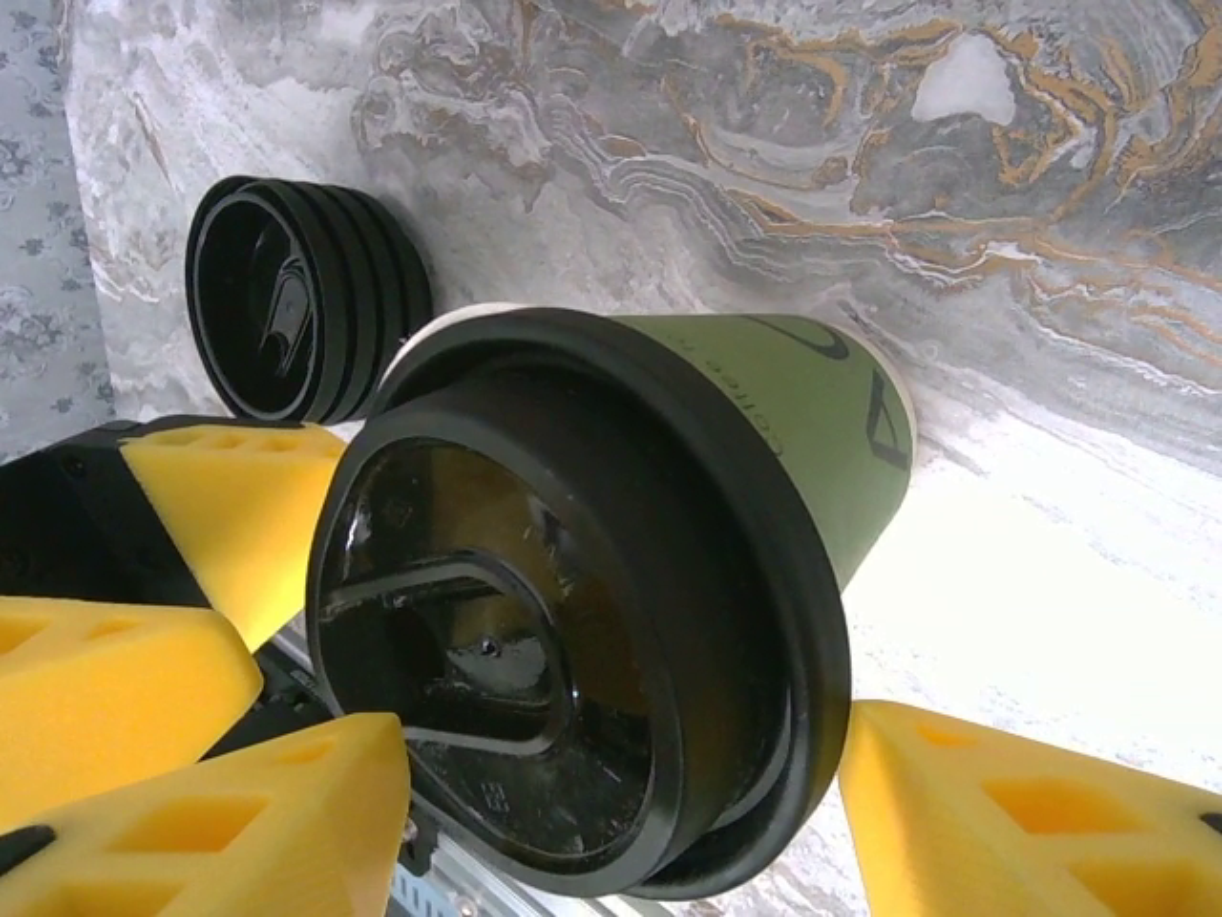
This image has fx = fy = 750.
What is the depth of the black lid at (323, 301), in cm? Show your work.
Actual span ≈ 9.5 cm
Edge pixels: (188, 294), (430, 308)
Span in the image = sqrt((430 - 188)^2 + (308 - 294)^2) = 242 px
Depth = focal length * actual span / span in the image = 750 * 9.5 / 242 = 29.4 cm
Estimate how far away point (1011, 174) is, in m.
0.160
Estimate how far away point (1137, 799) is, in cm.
6.5
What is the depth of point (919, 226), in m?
0.174
